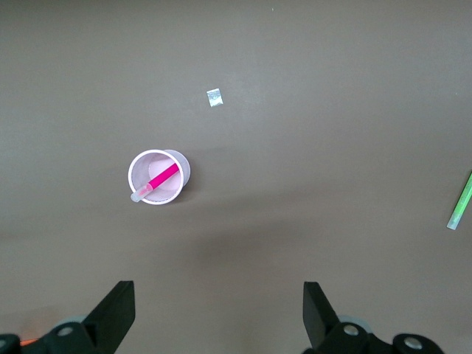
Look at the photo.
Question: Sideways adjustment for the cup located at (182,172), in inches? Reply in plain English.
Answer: Centering the tool tip on the cup located at (182,172) calls for a sideways translation of 3.2 inches to the left.

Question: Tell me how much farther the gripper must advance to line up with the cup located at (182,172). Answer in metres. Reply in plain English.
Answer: In the gripper's forward direction, the gap from the tips to the cup located at (182,172) measures 0.312 metres.

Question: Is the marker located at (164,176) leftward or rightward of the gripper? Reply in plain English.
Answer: Relative to my fingers, the marker located at (164,176) is on my left.

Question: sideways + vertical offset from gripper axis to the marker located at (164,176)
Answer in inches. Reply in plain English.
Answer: The sideways and vertical offset from the gripper's axis to the marker located at (164,176) is 4.6 inches to the left and 1.6 inches up.

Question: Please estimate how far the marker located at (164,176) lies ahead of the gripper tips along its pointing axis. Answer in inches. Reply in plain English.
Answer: Projected onto the approach axis, the distance from the fingertips to the marker located at (164,176) comes to 12.8 inches.

